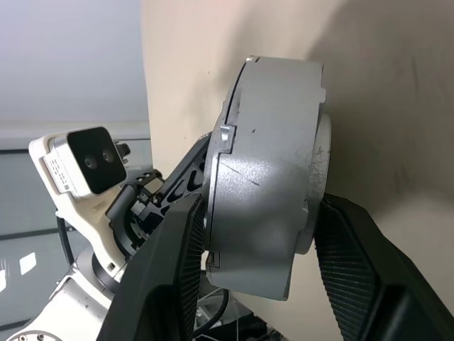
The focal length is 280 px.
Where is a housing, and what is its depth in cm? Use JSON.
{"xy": [266, 177], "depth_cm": 8.1}
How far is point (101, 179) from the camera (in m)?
0.165
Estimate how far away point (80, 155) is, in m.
0.158
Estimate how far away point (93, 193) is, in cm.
15.8
